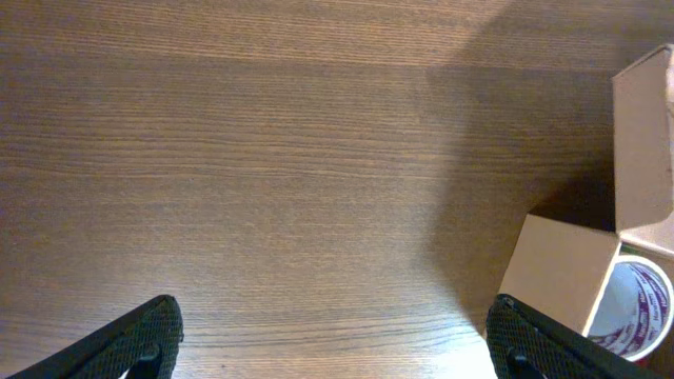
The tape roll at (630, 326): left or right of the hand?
right
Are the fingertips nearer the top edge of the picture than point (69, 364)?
yes
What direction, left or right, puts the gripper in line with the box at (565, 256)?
right
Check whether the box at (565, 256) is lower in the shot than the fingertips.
no
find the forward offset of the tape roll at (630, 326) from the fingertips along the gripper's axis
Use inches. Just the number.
5.8
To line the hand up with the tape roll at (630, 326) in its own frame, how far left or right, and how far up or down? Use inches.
10.2 right and 6.6 down
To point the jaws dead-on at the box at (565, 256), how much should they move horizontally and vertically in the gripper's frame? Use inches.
7.2 right and 3.7 down
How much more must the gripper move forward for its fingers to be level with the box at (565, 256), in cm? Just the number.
15.1
